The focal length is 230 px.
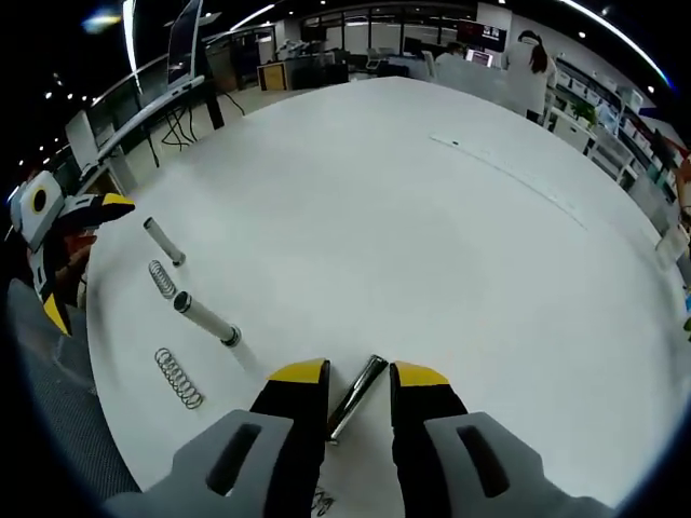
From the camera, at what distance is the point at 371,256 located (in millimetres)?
178

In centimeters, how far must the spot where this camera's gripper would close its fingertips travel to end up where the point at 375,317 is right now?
3.6

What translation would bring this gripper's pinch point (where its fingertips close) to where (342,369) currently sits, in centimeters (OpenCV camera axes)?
(-1.1, 0.3, 0.3)

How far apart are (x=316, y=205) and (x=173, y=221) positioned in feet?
0.631

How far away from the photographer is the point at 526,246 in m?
0.181

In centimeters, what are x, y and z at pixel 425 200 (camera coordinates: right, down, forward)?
(7.2, -6.4, 21.8)

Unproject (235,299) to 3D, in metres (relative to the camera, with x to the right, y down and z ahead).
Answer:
(-0.091, 0.028, 0.158)

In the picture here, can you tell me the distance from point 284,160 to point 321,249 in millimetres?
171

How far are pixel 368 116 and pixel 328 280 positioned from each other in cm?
36.4

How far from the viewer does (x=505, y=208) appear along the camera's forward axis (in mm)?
213

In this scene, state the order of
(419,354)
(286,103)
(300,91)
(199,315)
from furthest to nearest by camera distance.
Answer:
(300,91)
(286,103)
(419,354)
(199,315)

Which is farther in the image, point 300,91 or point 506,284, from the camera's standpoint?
point 300,91

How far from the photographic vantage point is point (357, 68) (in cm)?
378.1

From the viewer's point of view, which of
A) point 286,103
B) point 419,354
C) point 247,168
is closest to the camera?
point 419,354

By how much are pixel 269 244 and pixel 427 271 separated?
0.435 feet

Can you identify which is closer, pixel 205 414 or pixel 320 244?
pixel 205 414

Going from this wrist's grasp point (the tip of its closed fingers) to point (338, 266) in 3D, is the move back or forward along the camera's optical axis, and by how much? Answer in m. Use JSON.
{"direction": "forward", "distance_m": 0.048}

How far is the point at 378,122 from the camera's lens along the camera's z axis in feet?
1.150

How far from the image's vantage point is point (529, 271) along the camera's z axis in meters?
0.164

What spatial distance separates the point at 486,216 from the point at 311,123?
0.336 metres

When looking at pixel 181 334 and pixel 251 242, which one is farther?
pixel 251 242

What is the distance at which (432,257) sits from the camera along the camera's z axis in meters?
0.176

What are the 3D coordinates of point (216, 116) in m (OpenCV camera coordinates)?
(-0.403, -0.431, 0.473)

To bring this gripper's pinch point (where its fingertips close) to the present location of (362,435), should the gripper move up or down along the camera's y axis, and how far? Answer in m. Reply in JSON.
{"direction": "down", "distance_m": 0.037}

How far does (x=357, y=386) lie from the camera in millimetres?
116

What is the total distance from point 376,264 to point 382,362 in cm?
7.5

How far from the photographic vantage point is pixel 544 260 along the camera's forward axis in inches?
6.71
